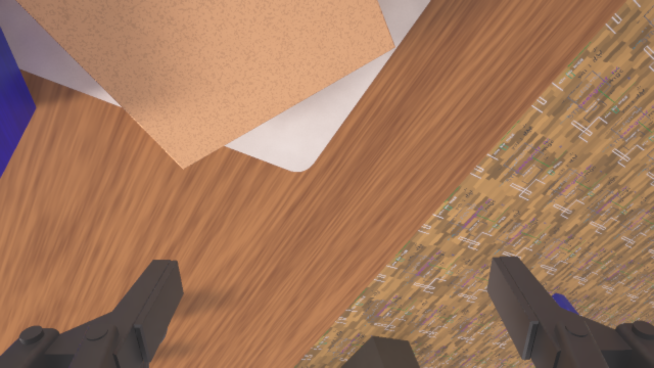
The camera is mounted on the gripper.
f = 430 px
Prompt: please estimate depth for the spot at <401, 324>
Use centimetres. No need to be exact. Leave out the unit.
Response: 244

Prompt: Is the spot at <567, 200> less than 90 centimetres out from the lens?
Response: no

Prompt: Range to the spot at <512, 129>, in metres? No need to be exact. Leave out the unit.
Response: 1.70

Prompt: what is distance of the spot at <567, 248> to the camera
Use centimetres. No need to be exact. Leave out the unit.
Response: 237

